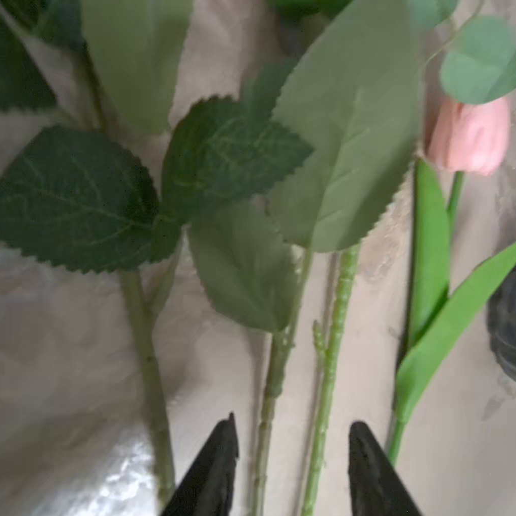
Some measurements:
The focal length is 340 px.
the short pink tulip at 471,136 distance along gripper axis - 9.5 cm
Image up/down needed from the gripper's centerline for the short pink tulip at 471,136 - up
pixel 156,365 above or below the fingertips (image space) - above
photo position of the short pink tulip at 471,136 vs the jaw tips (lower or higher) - higher
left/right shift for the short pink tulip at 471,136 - right: 7.8 cm
